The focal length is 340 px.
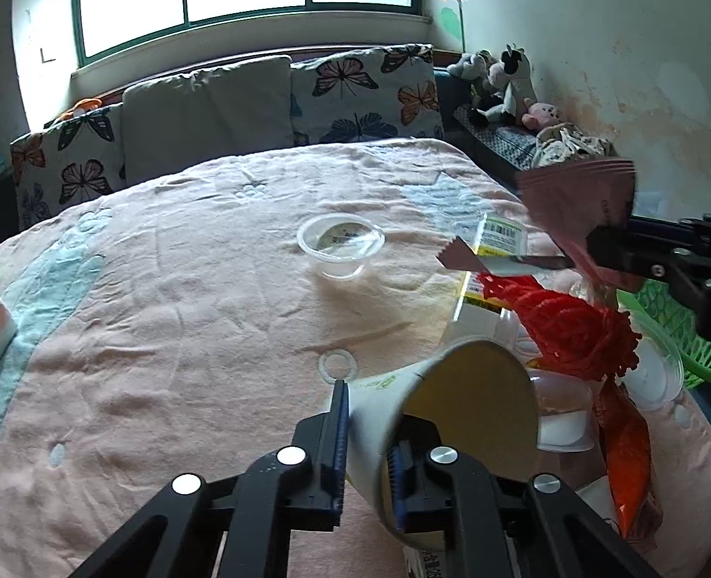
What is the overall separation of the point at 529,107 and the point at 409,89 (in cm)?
45.6

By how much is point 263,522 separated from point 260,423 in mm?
146

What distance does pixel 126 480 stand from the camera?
0.152m

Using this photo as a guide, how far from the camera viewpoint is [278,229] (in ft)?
1.103

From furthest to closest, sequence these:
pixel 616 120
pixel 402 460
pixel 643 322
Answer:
pixel 616 120, pixel 643 322, pixel 402 460

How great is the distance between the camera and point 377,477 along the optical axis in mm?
82

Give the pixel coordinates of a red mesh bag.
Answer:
(571,328)

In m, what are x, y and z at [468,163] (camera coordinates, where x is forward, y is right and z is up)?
(0.471, 0.169, 0.192)

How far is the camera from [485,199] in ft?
1.289

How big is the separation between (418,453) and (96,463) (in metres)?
0.217

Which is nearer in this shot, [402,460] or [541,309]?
[402,460]

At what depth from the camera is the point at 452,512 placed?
0.195 feet

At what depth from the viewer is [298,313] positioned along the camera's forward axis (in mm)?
254

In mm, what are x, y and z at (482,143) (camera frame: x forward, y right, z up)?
(1174, 492, 575)

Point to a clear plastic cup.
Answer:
[341,243]

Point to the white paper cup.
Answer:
[450, 428]

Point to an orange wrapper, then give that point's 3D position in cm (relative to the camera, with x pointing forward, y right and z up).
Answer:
[626, 461], at (11.2, 13.6, -8.4)

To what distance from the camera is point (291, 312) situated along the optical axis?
25.5 cm

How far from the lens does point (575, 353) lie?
0.497ft

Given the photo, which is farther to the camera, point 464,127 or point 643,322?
point 464,127

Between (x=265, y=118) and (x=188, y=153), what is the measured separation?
268 millimetres
